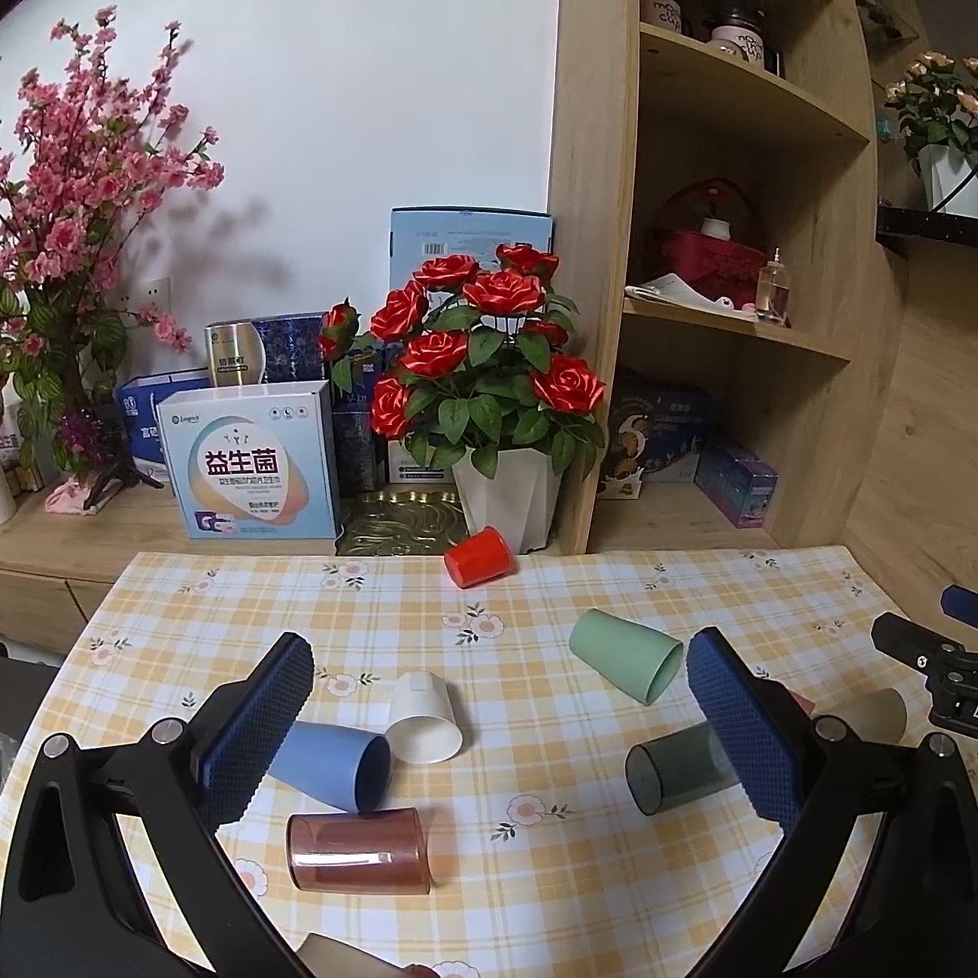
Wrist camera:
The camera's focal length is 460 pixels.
### Should a planner that only sees the left half of the picture be able to grasp the green cup at column 636, row 657?
No

### A rangefinder aimed at the blue cup at column 335, row 765 accidentally measured the red cup at column 482, row 558 instead. Is the resulting reading for the blue cup at column 335, row 765 too low or too high?
Too high

### Panning a tight window horizontally from the blue cup at column 335, row 765 toward the red cup at column 482, row 558: is that a pan to the right or left?
Right

### Of the statements the green cup at column 636, row 657 is nearer or the blue cup at column 335, row 765 is nearer, regarding closeness to the lens, which one holds?
The blue cup is nearer

